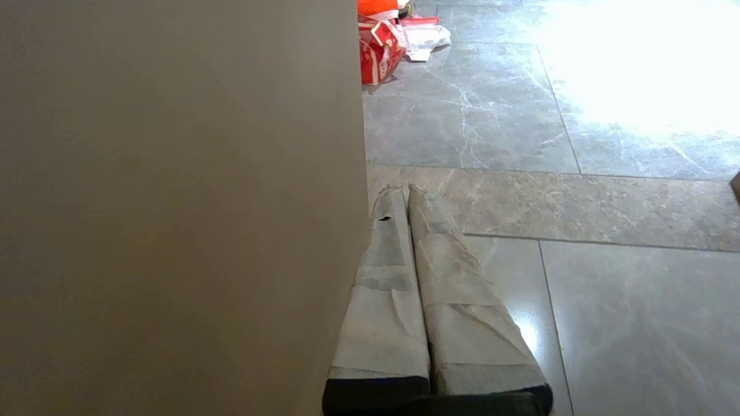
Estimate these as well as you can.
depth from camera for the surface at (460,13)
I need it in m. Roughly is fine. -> 1.96
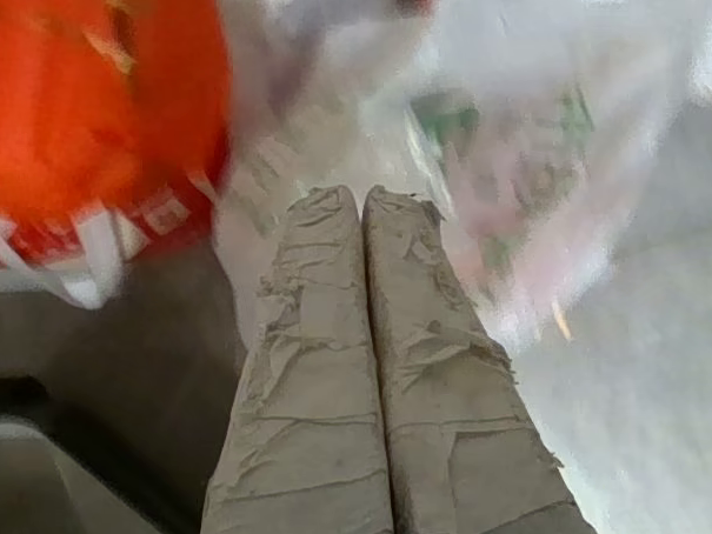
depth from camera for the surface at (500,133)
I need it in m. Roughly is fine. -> 0.52
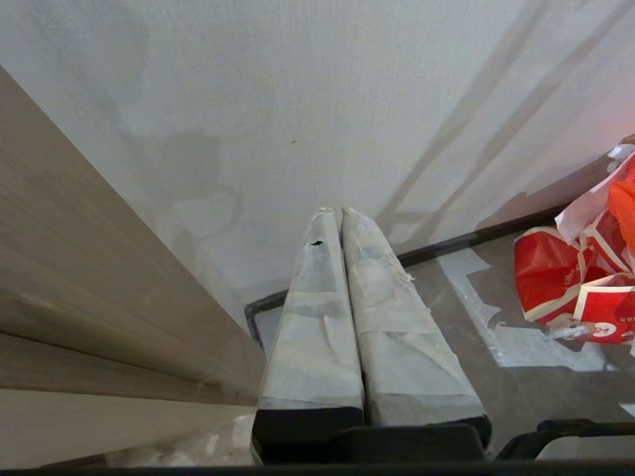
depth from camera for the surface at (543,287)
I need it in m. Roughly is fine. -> 0.69
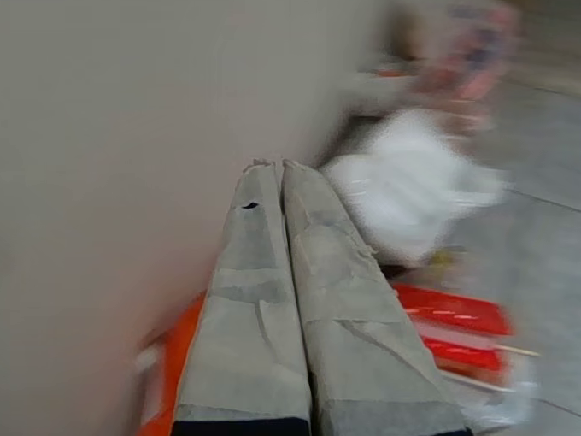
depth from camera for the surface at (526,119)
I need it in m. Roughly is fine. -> 1.25
